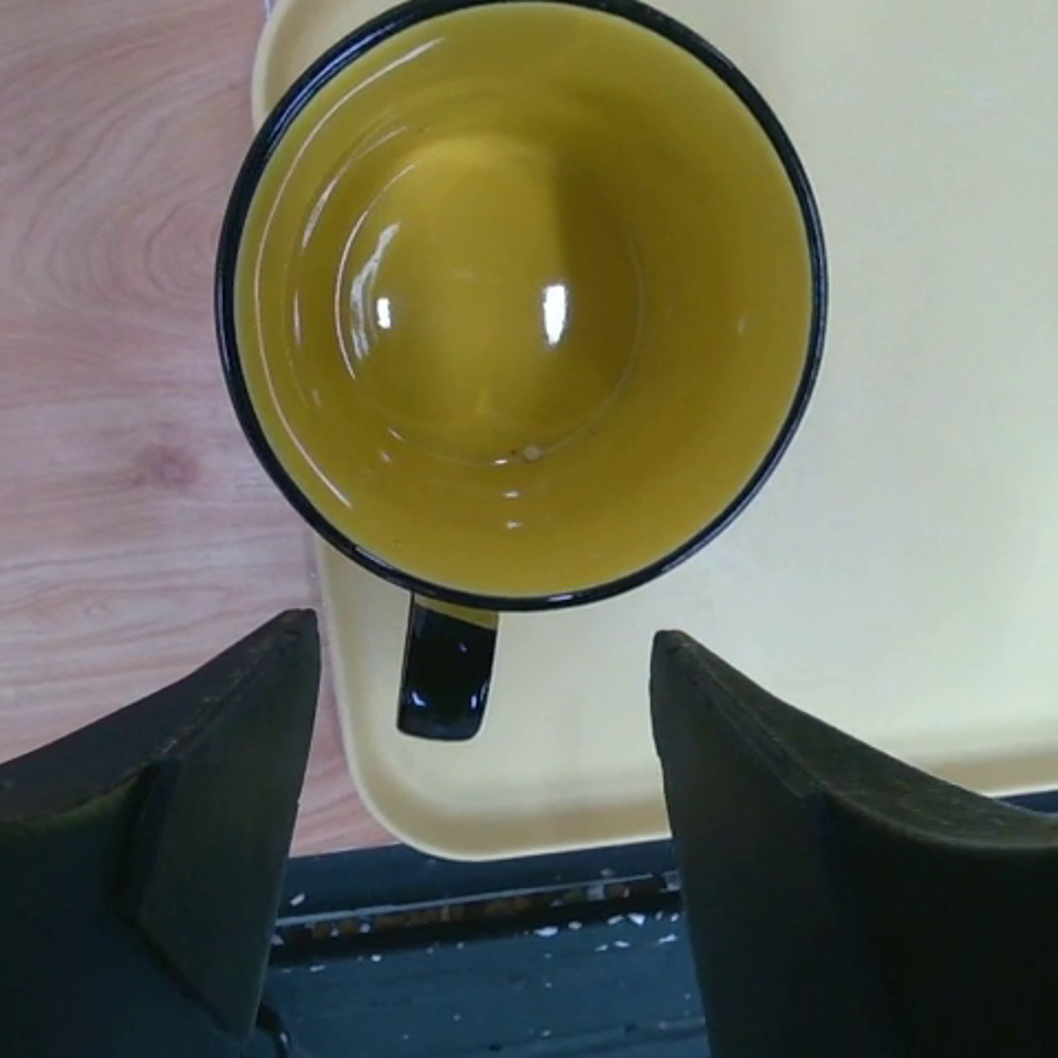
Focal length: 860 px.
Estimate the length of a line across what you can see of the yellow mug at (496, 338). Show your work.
Physical span: about 8.8 cm
Edge pixels: (261, 462), (803, 177)
Span in pixels = sqrt((803 - 261)^2 + (462 - 177)^2) = 612 px
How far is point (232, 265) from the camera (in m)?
0.119
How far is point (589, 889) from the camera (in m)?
0.258
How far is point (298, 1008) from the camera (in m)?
0.258
